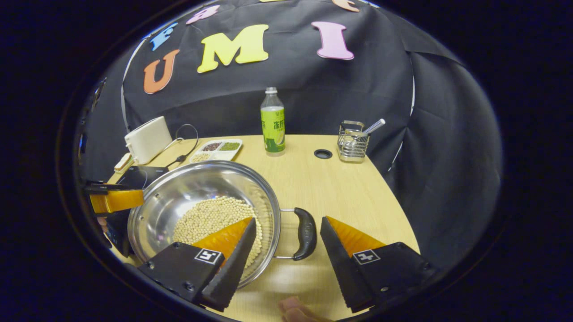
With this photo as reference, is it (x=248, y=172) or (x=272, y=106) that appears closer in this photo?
(x=248, y=172)

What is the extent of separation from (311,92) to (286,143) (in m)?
0.308

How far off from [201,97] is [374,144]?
0.943 meters

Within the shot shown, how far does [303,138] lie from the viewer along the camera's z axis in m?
0.532

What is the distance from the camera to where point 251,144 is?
1.624 feet

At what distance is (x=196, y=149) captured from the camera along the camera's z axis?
486 millimetres

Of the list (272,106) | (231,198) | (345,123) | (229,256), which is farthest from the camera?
(345,123)

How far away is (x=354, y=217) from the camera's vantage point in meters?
0.233

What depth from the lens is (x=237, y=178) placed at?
0.248m

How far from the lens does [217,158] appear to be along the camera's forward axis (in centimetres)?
39.5

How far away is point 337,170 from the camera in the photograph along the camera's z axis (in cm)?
36.2

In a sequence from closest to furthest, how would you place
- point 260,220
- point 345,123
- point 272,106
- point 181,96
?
point 260,220, point 272,106, point 345,123, point 181,96

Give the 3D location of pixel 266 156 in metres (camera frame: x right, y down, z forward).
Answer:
(-0.064, -0.028, 0.429)

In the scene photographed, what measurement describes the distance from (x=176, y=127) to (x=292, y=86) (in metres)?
0.679

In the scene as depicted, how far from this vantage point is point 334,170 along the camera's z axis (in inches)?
14.20

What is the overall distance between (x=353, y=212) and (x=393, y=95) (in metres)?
0.690

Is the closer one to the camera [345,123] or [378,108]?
[345,123]

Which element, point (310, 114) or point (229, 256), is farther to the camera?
point (310, 114)

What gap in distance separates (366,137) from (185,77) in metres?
0.857

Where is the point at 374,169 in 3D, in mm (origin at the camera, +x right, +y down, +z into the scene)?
(245, 15, 356)

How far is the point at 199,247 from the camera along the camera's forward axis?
3.03 inches

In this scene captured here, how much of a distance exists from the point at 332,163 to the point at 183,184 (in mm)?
373

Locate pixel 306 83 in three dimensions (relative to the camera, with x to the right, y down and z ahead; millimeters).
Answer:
(81, -403, 536)
